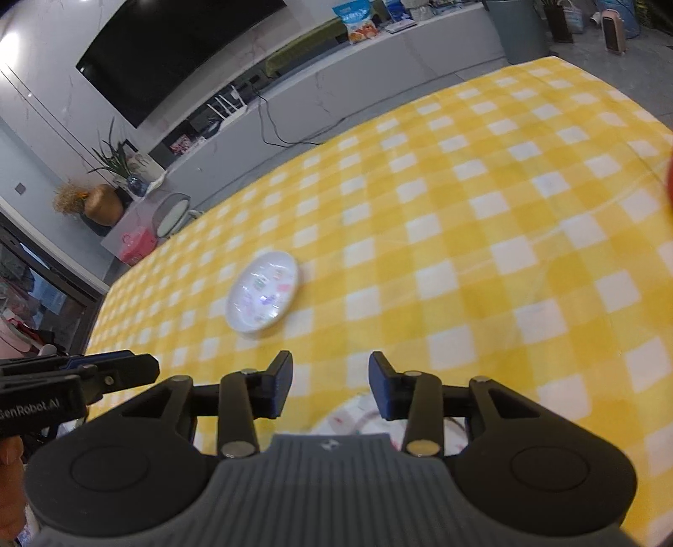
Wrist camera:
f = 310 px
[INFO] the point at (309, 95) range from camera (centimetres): 139
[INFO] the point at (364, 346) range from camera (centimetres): 24
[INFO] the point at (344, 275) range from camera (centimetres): 30
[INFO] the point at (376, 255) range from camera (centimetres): 29
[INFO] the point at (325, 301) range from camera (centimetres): 29
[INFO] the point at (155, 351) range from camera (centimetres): 41
